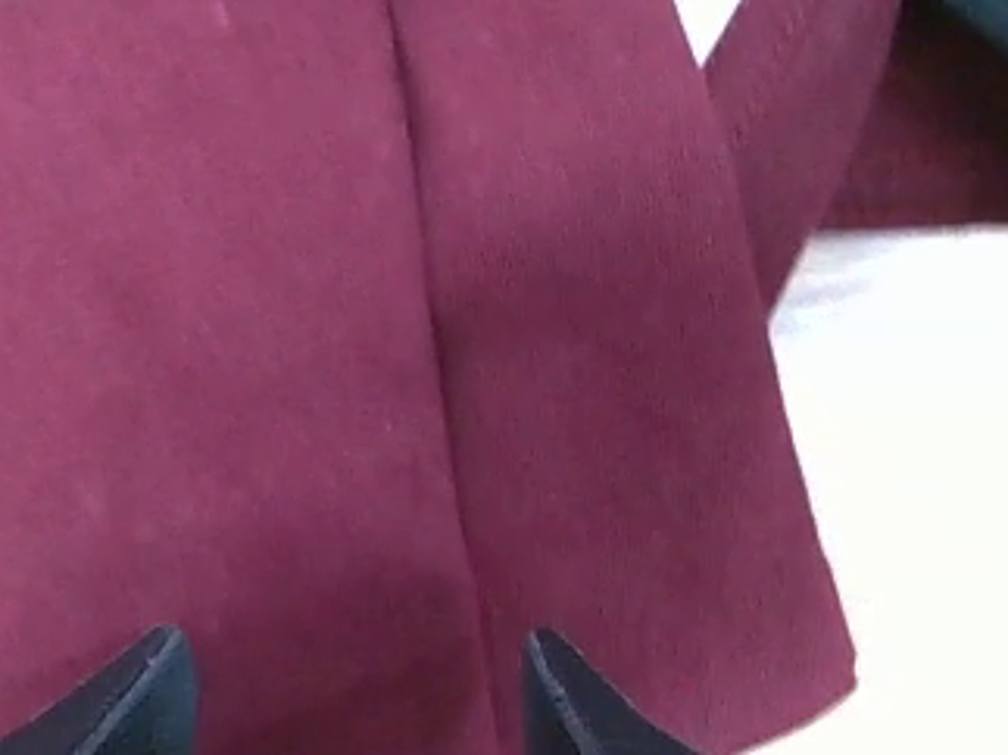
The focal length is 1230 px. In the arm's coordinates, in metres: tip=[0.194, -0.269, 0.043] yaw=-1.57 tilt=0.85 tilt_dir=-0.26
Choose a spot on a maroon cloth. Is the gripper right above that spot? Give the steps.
Maroon cloth: pixel (14, 204)
Going straight down, the gripper lands at: (329, 646)
Error right in the picture ~ -0.038 m
Error up in the picture ~ 0.056 m
Picture right, in the arm's axes = (cos(yaw), sin(yaw)) = (cos(-1.57), sin(-1.57)) = (0.001, -1.000)
Picture up, in the arm's axes = (-sin(yaw), cos(yaw)) = (1.000, 0.001)
Move = error right * picture right + error up * picture up = -0.038 * (0.001, -1.000) + 0.056 * (1.000, 0.001) = (0.056, 0.038) m
Target = tip + move = (0.194, -0.269) + (0.056, 0.038) = (0.250, -0.231) m
Distance to move = sqrt(0.056**2 + 0.038**2) = 0.068 m
Lined up (within 0.02 m)? 0.068 >= 0.02, so no
